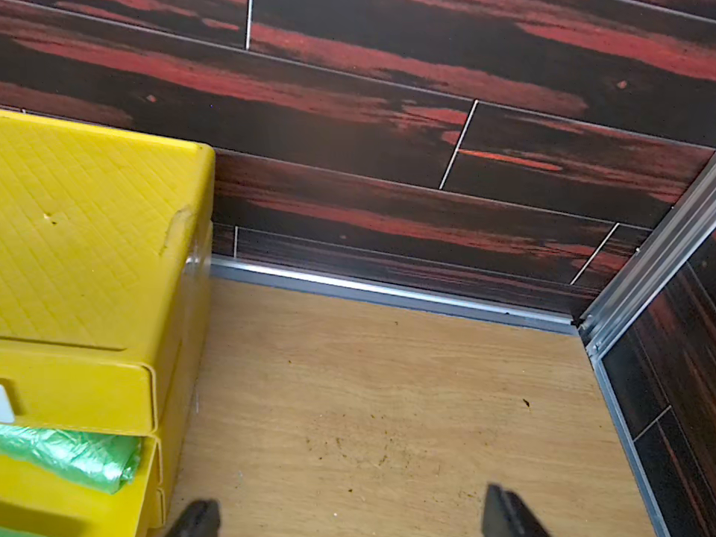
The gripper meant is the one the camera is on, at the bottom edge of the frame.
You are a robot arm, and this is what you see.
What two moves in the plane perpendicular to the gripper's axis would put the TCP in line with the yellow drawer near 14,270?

left 0.195 meters, then down 0.061 meters

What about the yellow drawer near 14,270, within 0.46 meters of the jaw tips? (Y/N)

Y

